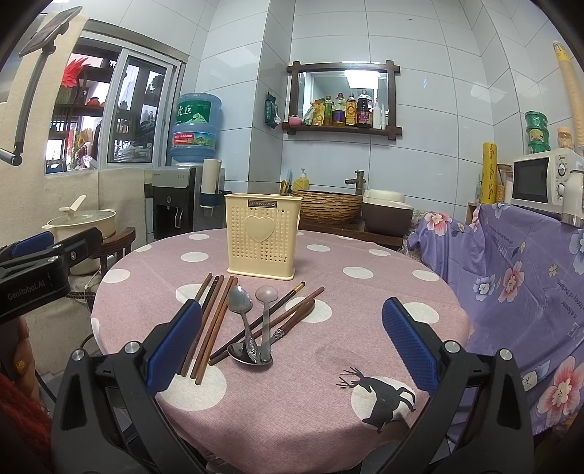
> How far does the spot at (171, 249) lie from the point of view of this shot?
53.7 centimetres
> Distance to the spot at (183, 89) exceeds distance to the spot at (247, 399) by how much?
93.0 centimetres
> Depth reading at the spot at (167, 109)?
105.0 centimetres
